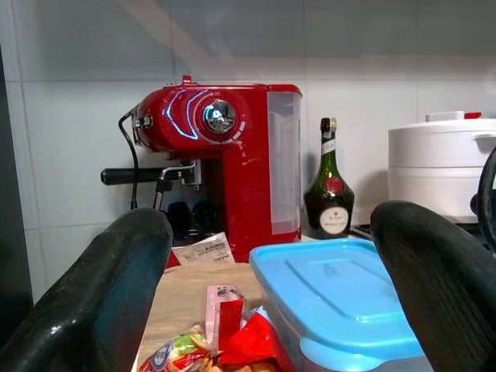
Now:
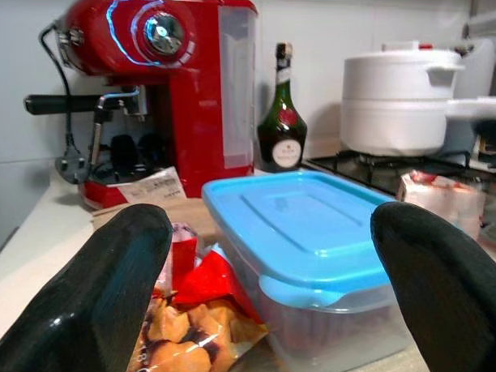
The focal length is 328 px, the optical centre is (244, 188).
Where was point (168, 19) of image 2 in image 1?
[222, 104]
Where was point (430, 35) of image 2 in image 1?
[477, 104]
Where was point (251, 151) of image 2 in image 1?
[298, 218]
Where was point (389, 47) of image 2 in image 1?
[433, 117]
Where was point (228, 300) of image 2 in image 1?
[272, 364]
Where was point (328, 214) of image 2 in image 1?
[371, 281]
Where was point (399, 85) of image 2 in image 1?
[445, 153]
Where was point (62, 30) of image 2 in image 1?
[137, 117]
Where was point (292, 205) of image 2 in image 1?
[336, 271]
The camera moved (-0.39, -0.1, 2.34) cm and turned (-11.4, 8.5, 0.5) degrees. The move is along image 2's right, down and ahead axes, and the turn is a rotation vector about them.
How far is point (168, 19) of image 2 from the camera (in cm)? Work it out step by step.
Same point in image 1: (222, 104)
Lens distortion: small
Without the rotation = (222, 104) rotated by (11.4, -8.5, -0.5) degrees = (167, 27)
Disparity in y = 27 - 19 = 8 px, too small to triangulate
Depth by eye ~ 40.9 cm
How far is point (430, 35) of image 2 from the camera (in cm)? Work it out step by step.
Same point in image 1: (477, 104)
Lens distortion: small
Without the rotation = (477, 104) rotated by (11.4, -8.5, -0.5) degrees = (422, 39)
Disparity in x = 422 - 430 = -8 px, too small to triangulate
Depth by eye ~ 85.2 cm
